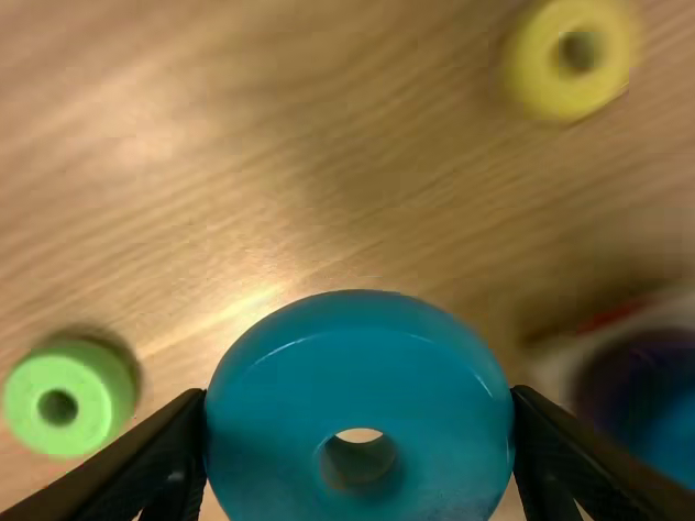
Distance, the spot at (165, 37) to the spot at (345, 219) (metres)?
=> 0.106 m
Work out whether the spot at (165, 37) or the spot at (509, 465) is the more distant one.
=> the spot at (165, 37)
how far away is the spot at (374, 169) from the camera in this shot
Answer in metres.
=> 0.188 m
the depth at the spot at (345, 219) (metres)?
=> 0.192 m
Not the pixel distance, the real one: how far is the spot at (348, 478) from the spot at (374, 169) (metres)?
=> 0.132 m
